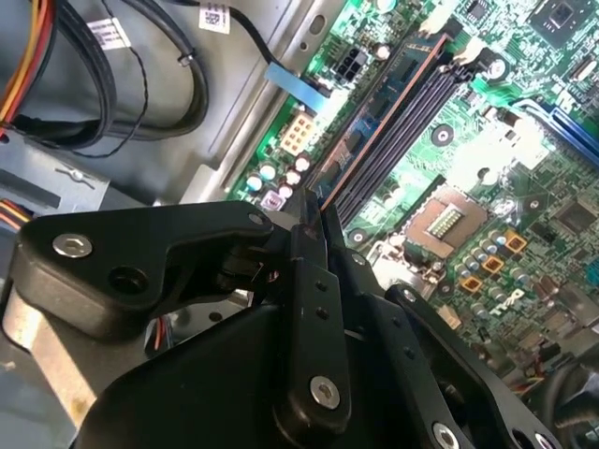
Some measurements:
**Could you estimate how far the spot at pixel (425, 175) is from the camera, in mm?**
Around 208 mm.

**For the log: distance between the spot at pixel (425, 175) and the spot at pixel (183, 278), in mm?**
Around 157 mm.

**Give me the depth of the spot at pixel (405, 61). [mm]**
Around 162 mm.

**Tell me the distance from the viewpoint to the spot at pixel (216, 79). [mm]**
Around 194 mm.

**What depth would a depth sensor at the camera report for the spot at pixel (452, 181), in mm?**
Around 210 mm.

